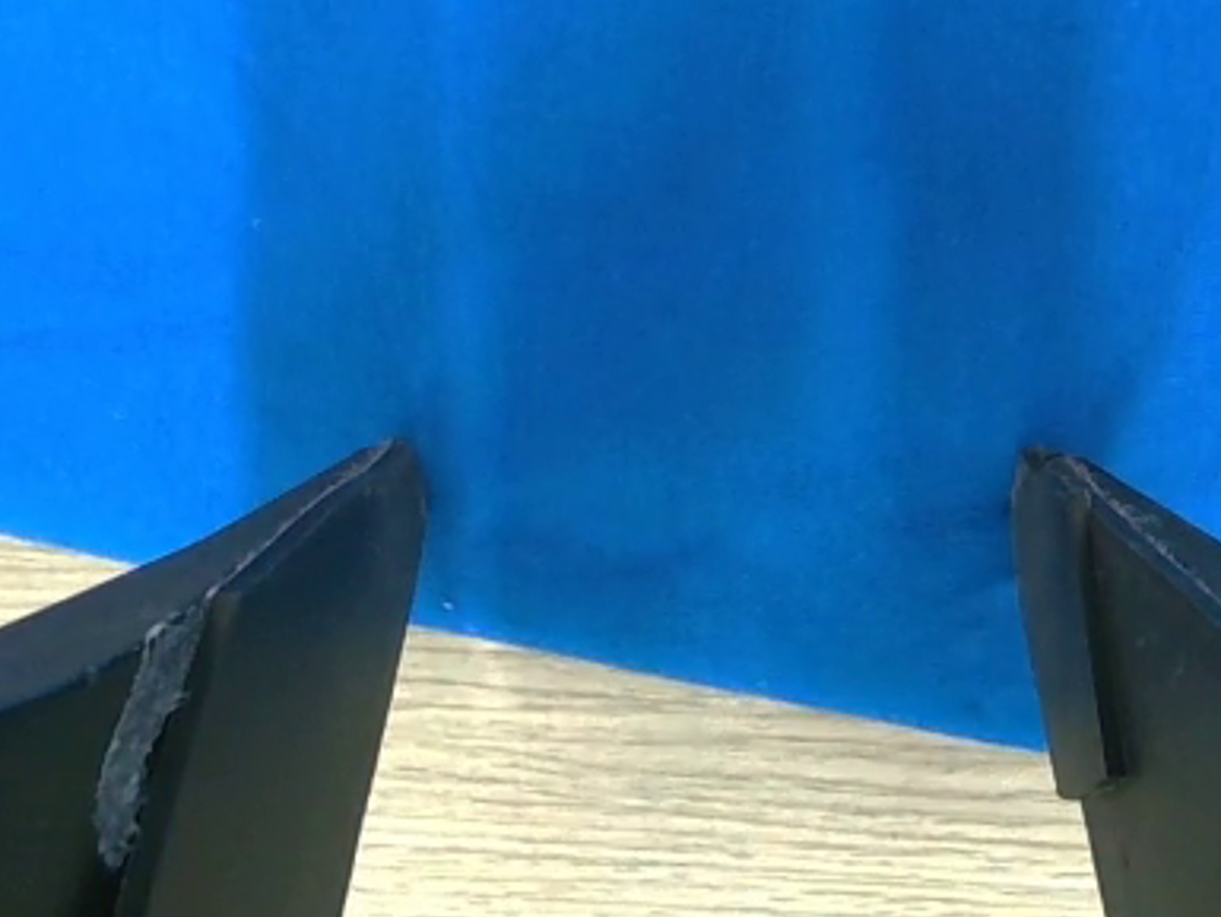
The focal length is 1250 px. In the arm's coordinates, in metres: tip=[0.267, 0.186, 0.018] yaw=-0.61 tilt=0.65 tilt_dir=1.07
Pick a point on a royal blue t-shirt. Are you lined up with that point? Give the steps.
Royal blue t-shirt: at (731, 61)
Where the gripper would land, going straight down: (721, 481)
Gap right in the image ≈ 0.001 m
Gap up in the image ≈ 0.051 m
Image right, in the arm's axes = (cos(yaw), sin(yaw)) = (cos(-0.61), sin(-0.61)) = (0.820, -0.573)
Image up, in the arm's axes = (-sin(yaw), cos(yaw)) = (0.573, 0.820)
Move = gap right × image right + gap up × image up = 0.001 × (0.820, -0.573) + 0.051 × (0.573, 0.820) = (0.030, 0.041) m
Target = tip + move = (0.267, 0.186) + (0.030, 0.041) = (0.297, 0.227) m
Distance to move = √(0.030² + 0.041²) = 0.051 m
Lined up (within 0.02 m)? 0.051 ≥ 0.02, so no
